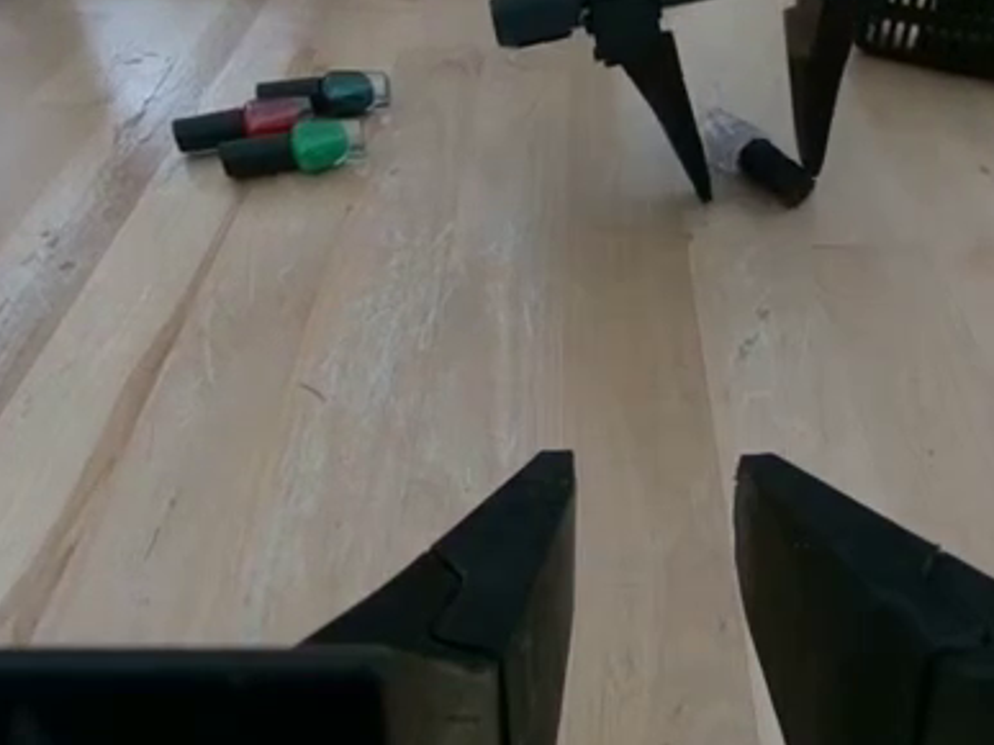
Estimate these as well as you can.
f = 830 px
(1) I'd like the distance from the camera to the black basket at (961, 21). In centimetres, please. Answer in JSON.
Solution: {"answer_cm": 39.1}
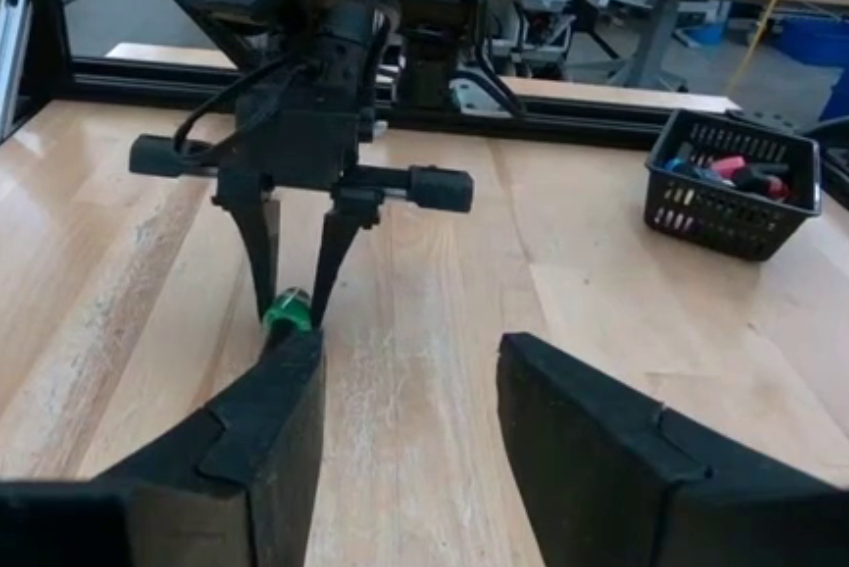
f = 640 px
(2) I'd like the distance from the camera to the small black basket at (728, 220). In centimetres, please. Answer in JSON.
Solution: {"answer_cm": 44.4}
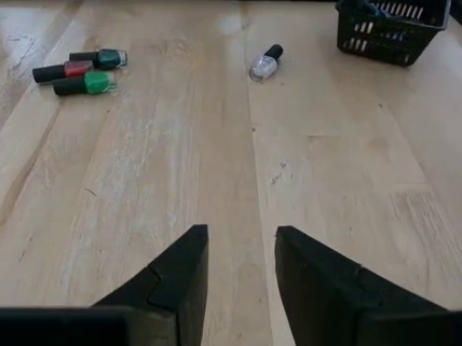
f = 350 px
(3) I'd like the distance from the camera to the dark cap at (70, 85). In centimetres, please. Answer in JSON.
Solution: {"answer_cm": 35.2}
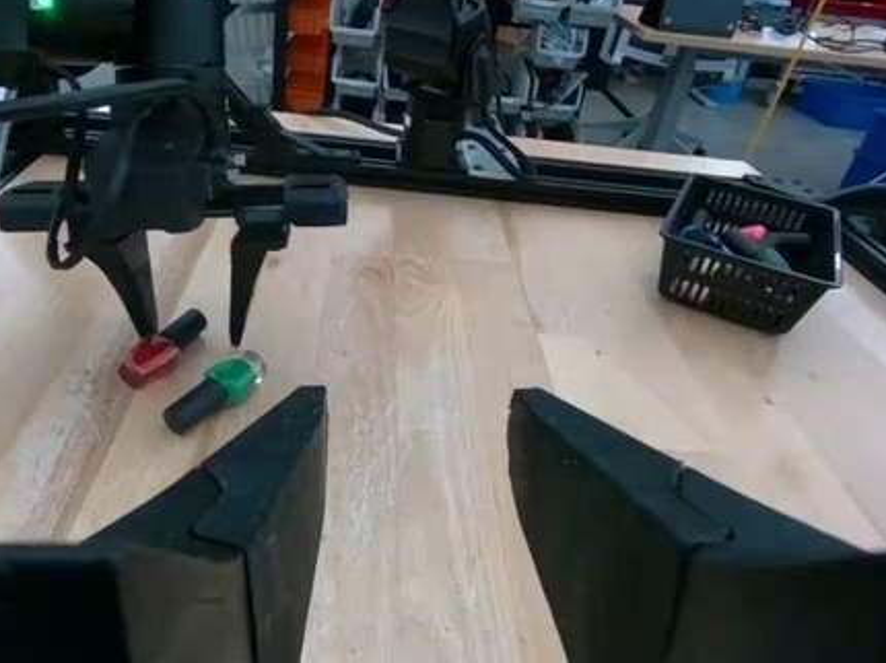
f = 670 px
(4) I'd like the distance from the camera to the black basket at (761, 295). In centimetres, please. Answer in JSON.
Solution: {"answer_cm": 44.4}
